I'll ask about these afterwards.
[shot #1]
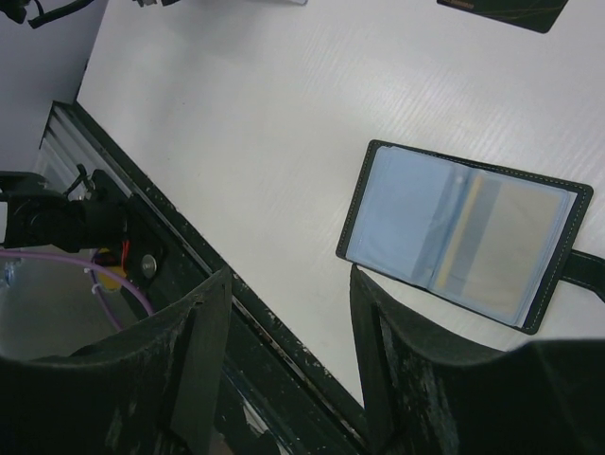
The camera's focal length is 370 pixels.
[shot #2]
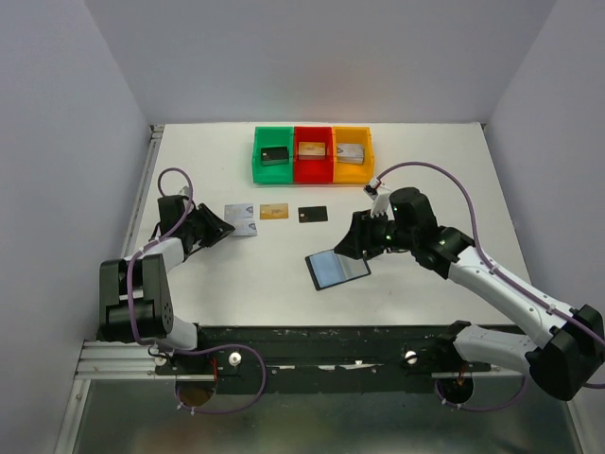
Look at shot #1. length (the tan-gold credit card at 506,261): 9.0 cm
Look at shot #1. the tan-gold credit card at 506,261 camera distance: 25.2 cm
